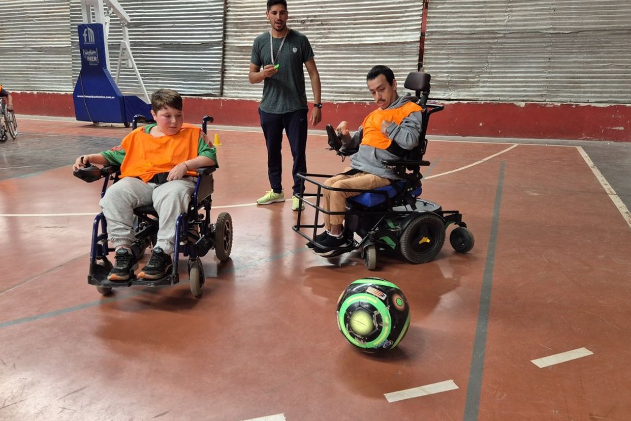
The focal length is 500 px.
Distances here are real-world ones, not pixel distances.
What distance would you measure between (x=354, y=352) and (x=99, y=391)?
1146 mm

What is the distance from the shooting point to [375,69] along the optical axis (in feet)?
11.3

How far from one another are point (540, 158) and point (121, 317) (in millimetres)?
6718

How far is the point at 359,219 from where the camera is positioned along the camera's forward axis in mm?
3440

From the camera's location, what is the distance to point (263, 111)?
4.70 metres

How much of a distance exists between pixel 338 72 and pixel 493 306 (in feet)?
28.7

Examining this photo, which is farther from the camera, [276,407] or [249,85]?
[249,85]

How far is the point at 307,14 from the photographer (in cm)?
1098

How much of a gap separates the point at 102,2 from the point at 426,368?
9774mm

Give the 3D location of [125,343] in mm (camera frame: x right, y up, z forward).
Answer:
(-948, -662, 2477)

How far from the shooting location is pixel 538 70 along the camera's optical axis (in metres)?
9.57

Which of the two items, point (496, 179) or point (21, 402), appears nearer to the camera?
point (21, 402)

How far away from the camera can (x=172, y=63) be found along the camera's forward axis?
39.4 feet

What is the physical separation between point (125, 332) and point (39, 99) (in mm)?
12493

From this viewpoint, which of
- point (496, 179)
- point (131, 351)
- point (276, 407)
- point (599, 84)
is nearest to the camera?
point (276, 407)

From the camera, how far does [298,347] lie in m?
2.45

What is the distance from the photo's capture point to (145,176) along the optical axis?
309cm

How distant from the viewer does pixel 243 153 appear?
791cm

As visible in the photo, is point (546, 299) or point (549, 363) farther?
point (546, 299)

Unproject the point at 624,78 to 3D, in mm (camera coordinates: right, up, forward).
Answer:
(5664, 2429, 9115)

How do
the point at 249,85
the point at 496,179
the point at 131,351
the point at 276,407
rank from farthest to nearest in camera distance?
the point at 249,85
the point at 496,179
the point at 131,351
the point at 276,407

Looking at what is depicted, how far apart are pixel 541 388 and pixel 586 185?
14.7 feet

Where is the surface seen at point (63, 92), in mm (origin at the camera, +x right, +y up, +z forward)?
(-6603, 3092, 13045)
